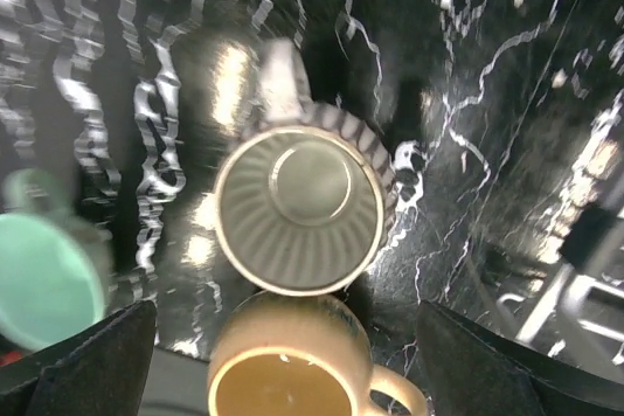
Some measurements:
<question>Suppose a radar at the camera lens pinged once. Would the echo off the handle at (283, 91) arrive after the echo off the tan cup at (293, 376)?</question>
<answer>no</answer>
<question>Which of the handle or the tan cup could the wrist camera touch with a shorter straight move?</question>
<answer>the handle</answer>
